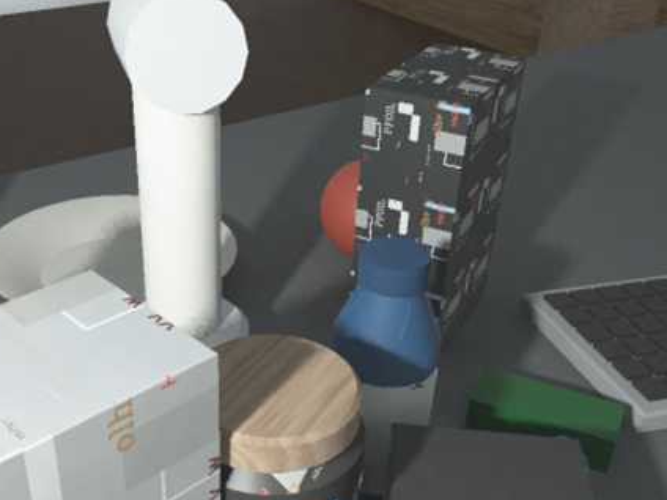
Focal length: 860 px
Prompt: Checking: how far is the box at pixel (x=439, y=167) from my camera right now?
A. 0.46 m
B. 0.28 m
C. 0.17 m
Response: A

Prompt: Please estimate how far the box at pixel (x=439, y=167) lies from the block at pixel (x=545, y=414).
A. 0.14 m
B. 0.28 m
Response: A

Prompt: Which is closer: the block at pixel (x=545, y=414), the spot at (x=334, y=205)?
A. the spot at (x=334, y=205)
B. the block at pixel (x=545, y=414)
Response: B

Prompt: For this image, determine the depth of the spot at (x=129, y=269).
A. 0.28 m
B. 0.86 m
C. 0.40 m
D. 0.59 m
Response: D

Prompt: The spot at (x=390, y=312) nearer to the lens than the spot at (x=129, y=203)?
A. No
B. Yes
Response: B

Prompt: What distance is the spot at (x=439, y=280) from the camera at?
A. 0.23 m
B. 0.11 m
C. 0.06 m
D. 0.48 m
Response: D

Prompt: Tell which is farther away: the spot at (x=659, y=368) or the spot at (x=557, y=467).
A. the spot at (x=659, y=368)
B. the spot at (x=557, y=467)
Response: A

